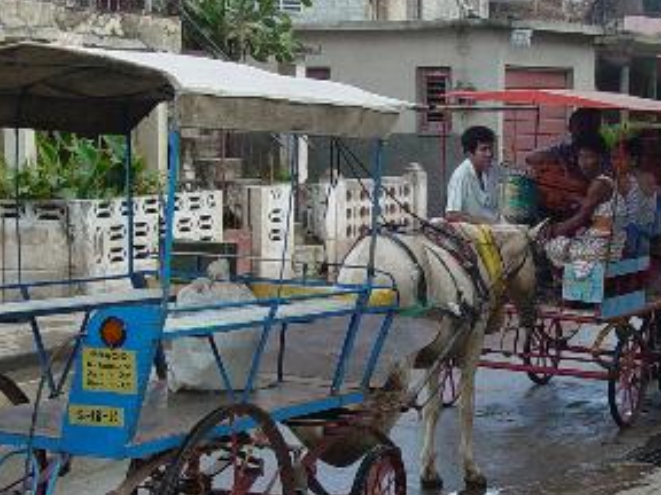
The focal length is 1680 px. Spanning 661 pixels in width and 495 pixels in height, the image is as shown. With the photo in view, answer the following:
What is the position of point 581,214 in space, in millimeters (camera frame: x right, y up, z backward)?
(1702, 229, -11332)

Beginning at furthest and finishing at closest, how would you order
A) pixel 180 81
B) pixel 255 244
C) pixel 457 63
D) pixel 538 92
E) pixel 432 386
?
pixel 457 63, pixel 255 244, pixel 538 92, pixel 432 386, pixel 180 81

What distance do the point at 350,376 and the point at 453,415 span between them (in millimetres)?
4325

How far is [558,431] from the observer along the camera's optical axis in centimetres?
1154

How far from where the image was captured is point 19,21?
18887 mm

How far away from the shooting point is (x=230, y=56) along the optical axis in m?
27.4

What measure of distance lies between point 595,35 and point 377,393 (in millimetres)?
25774

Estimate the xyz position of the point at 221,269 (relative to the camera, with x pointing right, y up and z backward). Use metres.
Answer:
(-0.50, -0.10, -7.84)

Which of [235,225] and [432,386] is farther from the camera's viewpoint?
[235,225]

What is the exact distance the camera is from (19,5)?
18898mm

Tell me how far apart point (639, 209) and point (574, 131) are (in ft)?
3.21

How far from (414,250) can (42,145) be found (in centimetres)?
1044

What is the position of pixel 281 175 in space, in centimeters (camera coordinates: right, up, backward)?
(-70, 104, -2446)

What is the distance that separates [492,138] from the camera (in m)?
12.8

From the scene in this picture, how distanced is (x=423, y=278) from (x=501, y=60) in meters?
22.4

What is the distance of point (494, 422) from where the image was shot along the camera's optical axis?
1186 centimetres

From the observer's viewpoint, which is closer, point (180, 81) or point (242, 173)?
point (180, 81)

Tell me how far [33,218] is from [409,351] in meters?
9.37

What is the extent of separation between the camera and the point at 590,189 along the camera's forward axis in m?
11.5

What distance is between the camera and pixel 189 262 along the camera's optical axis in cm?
1109

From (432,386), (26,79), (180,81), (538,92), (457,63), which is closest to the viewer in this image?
(180,81)

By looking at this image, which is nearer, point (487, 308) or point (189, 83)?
point (189, 83)

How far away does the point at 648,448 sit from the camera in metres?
10.9
